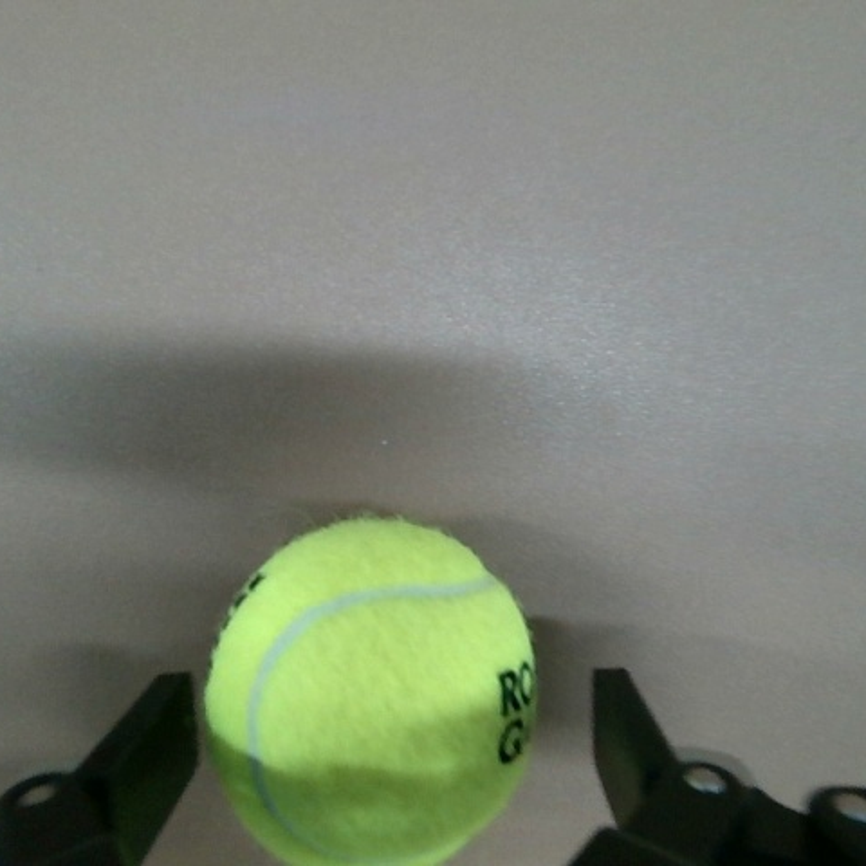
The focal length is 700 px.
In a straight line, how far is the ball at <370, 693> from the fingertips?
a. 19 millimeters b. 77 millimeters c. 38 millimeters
c
